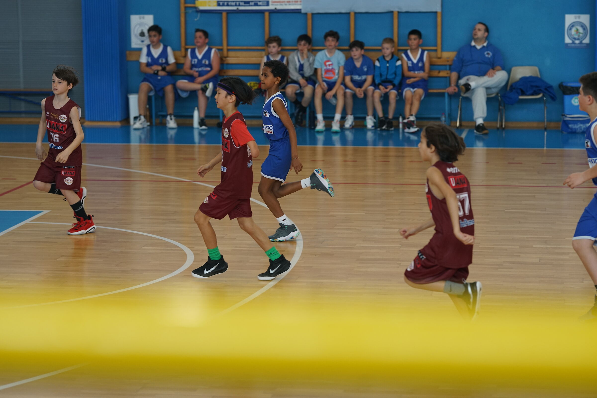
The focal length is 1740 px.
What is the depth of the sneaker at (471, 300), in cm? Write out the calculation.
Edge pixels: (477, 281), (470, 318)
Physical size across the view ≈ 20.8 cm
Size in pixels = √((477 - 470)² + (318 - 281)²) = 38 px
Depth = focal length · physical size / size in pixels = 1740 · 20.8 / 38 = 952.4 cm
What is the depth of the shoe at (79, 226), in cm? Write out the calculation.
Edge pixels: (68, 229), (95, 229)
Physical size across the view ≈ 21.6 cm
Size in pixels = 95 - 68 = 27 px
Depth = focal length · physical size / size in pixels = 1740 · 21.6 / 27 = 1392.0 cm
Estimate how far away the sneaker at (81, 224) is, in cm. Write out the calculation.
Edge pixels: (67, 230), (94, 230)
Physical size across the view ≈ 21.8 cm
Size in pixels = 94 - 67 = 27 px
Depth = focal length · physical size / size in pixels = 1740 · 21.8 / 27 = 1404.9 cm
